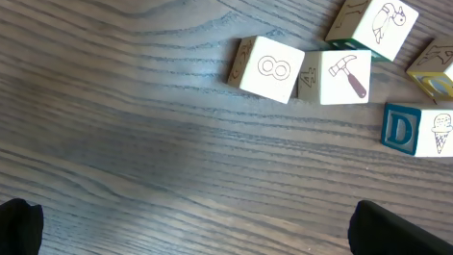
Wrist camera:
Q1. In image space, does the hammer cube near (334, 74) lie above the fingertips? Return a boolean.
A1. True

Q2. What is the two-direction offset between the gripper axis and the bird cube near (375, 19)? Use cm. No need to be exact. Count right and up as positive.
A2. 11, 4

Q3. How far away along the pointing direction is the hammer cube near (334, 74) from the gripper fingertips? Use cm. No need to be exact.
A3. 9

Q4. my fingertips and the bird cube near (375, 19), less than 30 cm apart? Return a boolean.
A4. True

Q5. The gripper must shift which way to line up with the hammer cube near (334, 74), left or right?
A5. right

